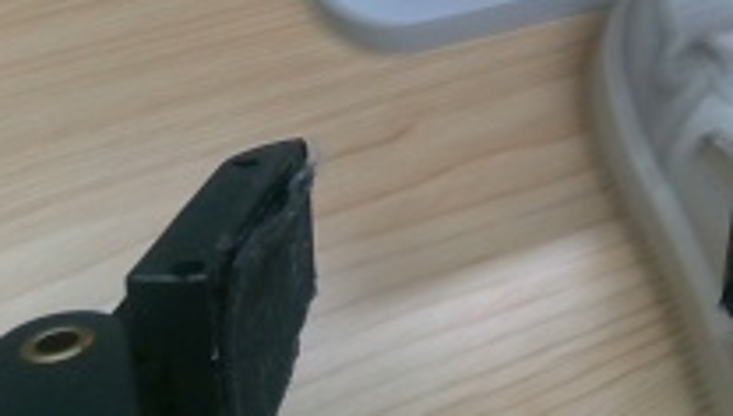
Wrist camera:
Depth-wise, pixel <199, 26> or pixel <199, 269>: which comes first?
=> pixel <199, 269>
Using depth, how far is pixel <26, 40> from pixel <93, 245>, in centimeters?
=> 6.7
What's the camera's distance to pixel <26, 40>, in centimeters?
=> 21.2
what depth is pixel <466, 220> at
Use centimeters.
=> 19.7
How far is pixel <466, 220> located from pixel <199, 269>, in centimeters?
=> 12.9
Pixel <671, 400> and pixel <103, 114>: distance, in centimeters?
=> 15.7
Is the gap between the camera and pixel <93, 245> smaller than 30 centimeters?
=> Yes
